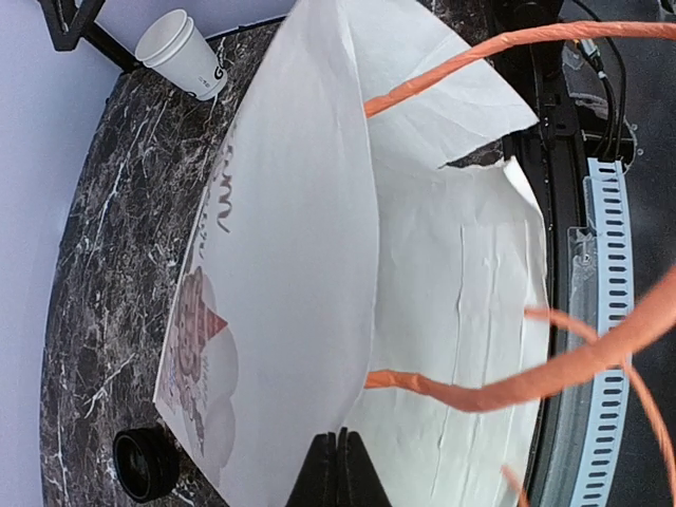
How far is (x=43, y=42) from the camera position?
466 millimetres

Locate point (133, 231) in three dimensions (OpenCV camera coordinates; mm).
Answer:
(-281, -33, 469)

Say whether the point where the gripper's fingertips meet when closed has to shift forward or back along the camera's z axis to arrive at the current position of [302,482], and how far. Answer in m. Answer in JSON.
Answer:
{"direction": "back", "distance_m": 0.026}

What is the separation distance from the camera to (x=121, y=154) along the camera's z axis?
1.742 ft

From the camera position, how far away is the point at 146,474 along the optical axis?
13.17 inches

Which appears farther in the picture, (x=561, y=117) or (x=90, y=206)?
(x=90, y=206)

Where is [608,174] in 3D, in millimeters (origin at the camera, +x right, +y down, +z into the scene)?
(272, -78, 274)

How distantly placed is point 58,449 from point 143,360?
12.08 inches

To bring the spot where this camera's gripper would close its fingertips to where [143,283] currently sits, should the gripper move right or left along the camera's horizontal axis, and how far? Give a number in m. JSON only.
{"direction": "left", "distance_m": 0.249}

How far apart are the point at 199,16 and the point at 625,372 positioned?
2.702ft

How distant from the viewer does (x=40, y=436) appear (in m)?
0.47

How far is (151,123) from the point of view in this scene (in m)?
0.52

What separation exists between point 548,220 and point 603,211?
0.194ft

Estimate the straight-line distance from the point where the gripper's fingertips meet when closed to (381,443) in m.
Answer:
0.22

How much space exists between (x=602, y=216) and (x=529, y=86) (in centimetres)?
15.1

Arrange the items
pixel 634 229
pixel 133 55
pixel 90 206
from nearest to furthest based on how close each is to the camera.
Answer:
pixel 634 229
pixel 90 206
pixel 133 55

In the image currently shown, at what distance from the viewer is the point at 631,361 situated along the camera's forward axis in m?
0.23

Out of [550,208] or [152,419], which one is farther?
[152,419]

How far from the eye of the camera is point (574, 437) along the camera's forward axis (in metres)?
0.23

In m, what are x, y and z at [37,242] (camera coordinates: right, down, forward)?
(-0.543, -0.023, 0.523)

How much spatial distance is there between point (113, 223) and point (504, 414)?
0.57 m

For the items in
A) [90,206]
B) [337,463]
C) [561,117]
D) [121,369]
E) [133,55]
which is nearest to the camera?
[337,463]

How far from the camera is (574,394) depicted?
24.5 cm

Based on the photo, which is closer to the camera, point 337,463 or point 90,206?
point 337,463

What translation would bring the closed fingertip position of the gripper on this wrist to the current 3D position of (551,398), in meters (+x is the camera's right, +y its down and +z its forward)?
(0.188, 0.069, 0.160)

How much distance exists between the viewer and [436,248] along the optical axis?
28.3 cm

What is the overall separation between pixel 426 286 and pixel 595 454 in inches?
8.76
